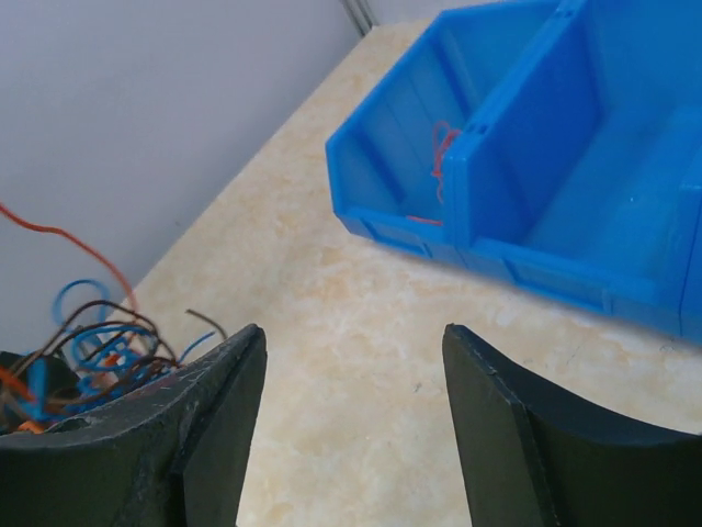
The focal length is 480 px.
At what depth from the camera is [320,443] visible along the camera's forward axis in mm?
379

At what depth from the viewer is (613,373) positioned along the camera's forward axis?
0.964 ft

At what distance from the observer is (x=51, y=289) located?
27.23 inches

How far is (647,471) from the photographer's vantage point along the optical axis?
0.045m

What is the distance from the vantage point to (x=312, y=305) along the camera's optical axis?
48.5 centimetres

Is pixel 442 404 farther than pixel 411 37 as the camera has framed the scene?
No

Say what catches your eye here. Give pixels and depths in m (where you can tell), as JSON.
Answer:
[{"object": "orange-red cable", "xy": [438, 172]}, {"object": "table", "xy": [353, 342], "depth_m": 0.427}]

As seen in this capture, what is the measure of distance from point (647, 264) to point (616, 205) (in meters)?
0.063

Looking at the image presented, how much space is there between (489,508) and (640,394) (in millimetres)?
236

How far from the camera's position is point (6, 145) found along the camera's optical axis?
2.042ft

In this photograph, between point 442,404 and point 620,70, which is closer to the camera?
point 442,404

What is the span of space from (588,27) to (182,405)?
42.6 cm

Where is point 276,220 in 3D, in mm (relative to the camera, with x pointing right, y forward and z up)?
(-96, 624, 56)

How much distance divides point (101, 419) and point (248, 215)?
2.000 ft

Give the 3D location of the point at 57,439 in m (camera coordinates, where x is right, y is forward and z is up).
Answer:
(-0.038, 0.062, -0.023)

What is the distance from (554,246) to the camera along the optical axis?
373 millimetres

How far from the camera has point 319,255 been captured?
20.89 inches

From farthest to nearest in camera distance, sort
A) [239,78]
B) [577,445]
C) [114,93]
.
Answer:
[239,78] → [114,93] → [577,445]
